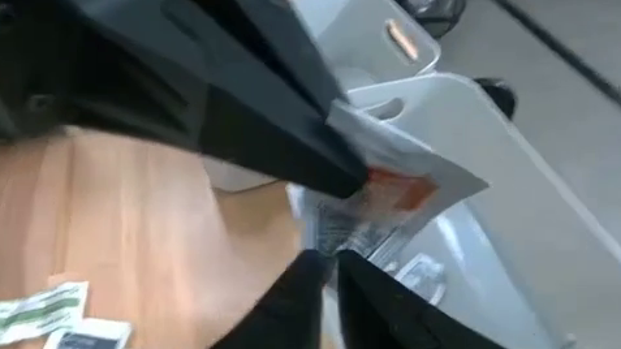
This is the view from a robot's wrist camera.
ok so the flat crinkled sachet at <396, 193> and the spot at <39, 35>, which one is further away from the camera in this shot
The flat crinkled sachet at <396, 193>.
ok so the spot at <375, 110> and the spot at <434, 326>, which one is further away from the camera in this shot
The spot at <375, 110>.
ok so the spot at <149, 171> and the spot at <214, 120>, which one is further away from the camera in this shot
The spot at <149, 171>.
Measure how far the spot at <434, 326> and the flat crinkled sachet at <396, 193> are from each other. (Unit: inches)
Around 1.5 inches.
Distance between the spot at <375, 110> and the spot at <149, 171> please
(Unit: inches)
Around 7.7 inches.
Where along the depth axis is the spot at <271, 228>, counting from the camera? (Unit: inches)
Around 12.2 inches.
